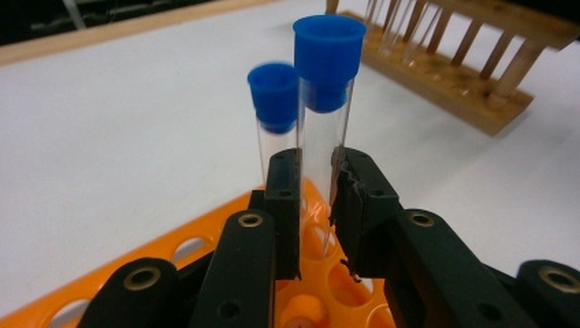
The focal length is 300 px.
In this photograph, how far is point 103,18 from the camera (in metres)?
1.743

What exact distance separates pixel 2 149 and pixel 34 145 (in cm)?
2.1

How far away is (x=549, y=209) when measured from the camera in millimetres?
204

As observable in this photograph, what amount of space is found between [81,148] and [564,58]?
0.519 m

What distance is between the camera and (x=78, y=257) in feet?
0.555

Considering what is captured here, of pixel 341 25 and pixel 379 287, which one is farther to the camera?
pixel 379 287

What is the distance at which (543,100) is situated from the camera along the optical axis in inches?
11.56

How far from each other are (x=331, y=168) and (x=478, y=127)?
0.777 ft

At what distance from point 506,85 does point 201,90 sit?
0.863ft

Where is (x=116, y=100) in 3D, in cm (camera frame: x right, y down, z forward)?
(-15.7, -5.8, 26.8)

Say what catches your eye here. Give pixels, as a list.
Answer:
- clear blue-capped tube (322, 129)
- orange rack (205, 246)

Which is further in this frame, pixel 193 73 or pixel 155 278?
pixel 193 73

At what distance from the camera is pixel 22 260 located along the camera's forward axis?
0.547ft

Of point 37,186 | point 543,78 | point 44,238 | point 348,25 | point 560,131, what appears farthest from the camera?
point 543,78

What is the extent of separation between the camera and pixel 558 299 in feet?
0.174

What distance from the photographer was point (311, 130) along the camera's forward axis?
0.243 ft

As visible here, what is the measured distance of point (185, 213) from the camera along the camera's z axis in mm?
191

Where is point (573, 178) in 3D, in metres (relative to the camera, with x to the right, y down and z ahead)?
(0.216, 0.010, 0.225)
